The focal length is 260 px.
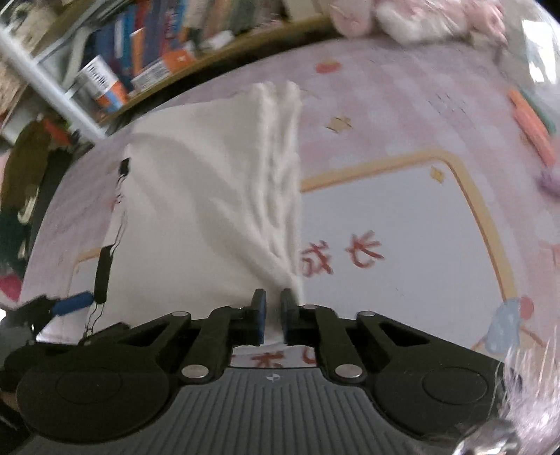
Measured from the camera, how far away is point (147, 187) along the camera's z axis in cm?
24.9

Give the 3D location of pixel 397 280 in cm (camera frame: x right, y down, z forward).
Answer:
(8.2, 3.1, 15.6)

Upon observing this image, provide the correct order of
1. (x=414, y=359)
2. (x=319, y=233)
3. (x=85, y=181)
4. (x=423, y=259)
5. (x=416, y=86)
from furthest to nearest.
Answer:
1. (x=85, y=181)
2. (x=416, y=86)
3. (x=319, y=233)
4. (x=423, y=259)
5. (x=414, y=359)

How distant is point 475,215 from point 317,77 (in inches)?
10.13

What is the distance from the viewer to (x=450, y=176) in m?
0.171

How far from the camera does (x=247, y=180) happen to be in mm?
190

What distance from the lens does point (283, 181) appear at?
0.618 ft

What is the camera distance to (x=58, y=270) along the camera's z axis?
13.50 inches

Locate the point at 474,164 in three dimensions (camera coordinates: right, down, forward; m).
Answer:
(0.170, -0.058, 0.166)

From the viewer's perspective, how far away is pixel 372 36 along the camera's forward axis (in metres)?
0.313

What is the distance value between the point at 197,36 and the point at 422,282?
0.574 m

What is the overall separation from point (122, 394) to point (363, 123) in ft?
0.872

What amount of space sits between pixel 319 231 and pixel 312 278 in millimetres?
37

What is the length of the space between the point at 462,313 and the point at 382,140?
160 millimetres

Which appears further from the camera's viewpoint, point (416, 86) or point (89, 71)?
point (89, 71)

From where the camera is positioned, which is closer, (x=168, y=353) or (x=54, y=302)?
(x=168, y=353)

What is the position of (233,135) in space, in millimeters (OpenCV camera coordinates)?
(-35, -90, 228)

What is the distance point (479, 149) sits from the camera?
16.9 cm

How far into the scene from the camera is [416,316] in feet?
0.459

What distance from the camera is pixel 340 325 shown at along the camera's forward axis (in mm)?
79

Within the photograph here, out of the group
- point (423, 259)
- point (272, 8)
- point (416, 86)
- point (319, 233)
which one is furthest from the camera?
point (272, 8)

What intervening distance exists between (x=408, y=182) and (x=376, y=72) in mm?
181

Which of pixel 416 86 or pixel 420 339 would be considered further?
pixel 416 86
